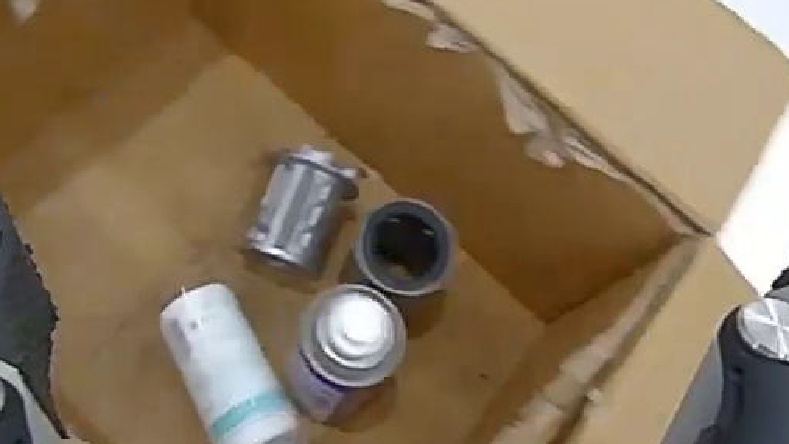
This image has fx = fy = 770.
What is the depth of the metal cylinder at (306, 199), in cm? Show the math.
Physical size ≈ 6.2 cm
Edges: (280, 267), (326, 152)
Size in pixels = sqrt((326 - 280)^2 + (267 - 152)^2) = 124 px
Depth = focal length * physical size / size in pixels = 770 * 6.2 / 124 = 38.5 cm
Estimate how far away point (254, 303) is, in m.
0.413
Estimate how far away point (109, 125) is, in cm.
43.7
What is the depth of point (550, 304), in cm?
42.8
